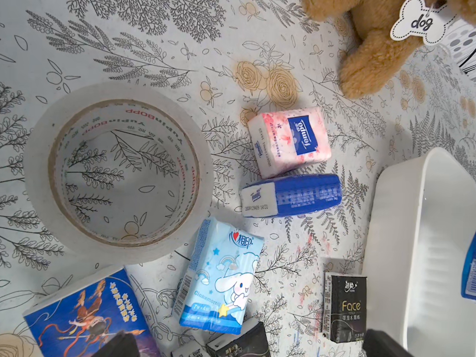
Input: To drag the translucent tape roll seen at (118,159) toward the middle of the image, which side of it do you hold, left or right?
Output: Right
Input: To nest the translucent tape roll seen at (118,159) onto the pink packet seen at (288,135), which horizontal direction must the translucent tape roll seen at (118,159) move as the camera sees it: left or right?
Output: Right
Input: In pixel coordinates where y counts downward from the top row, which of the pink packet seen at (288,135) or the black packet seen at (344,287) has the smaller y value?
Output: The pink packet
Input: If a wipe transition reveals the image starting from the right edge, is the gripper revealed after or before the black packet seen at (344,287)?
Output: After
